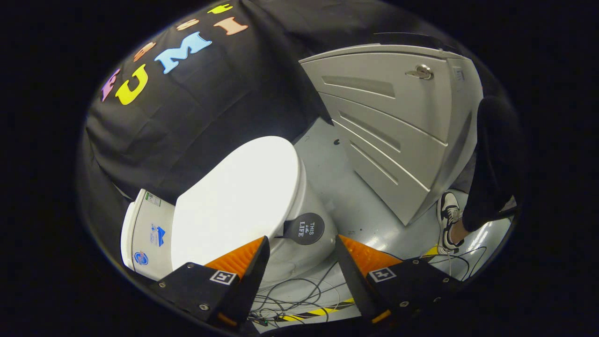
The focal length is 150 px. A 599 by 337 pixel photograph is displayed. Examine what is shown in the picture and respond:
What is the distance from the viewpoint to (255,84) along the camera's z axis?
0.791 m

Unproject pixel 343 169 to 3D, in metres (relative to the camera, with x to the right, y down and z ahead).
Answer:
(0.208, -0.029, 0.775)

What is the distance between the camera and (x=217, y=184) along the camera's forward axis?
34.8 centimetres

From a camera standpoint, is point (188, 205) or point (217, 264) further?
point (188, 205)

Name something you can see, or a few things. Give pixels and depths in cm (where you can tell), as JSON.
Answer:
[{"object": "white toilet", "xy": [299, 244]}, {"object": "white tank", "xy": [146, 234]}, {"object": "grey cabinet", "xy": [393, 135], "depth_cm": 22.8}]

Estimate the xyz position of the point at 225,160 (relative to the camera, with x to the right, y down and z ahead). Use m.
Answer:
(-0.217, -0.044, 0.387)

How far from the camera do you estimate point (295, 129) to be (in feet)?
3.721

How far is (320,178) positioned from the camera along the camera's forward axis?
0.819 meters

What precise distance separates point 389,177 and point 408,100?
0.266m

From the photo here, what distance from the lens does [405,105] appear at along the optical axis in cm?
14.7

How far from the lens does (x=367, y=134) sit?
1.057ft

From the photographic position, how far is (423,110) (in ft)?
0.401

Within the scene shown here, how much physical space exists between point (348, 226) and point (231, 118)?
3.106ft

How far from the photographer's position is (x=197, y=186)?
0.394 meters

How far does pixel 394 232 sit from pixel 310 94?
3.734 ft

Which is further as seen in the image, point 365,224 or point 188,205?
point 365,224

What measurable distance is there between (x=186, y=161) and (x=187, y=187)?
22.5cm

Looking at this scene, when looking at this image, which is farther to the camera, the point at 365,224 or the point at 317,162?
the point at 317,162
